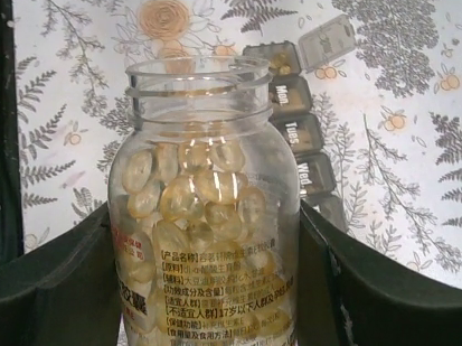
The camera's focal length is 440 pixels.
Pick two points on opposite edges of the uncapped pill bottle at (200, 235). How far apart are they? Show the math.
True size ≈ 4.6 cm
Edges: (113, 235), (298, 235)
Size in the image = 298 - 113 = 185 px
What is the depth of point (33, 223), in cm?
28.3
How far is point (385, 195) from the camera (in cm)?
30.2
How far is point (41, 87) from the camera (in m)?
0.316
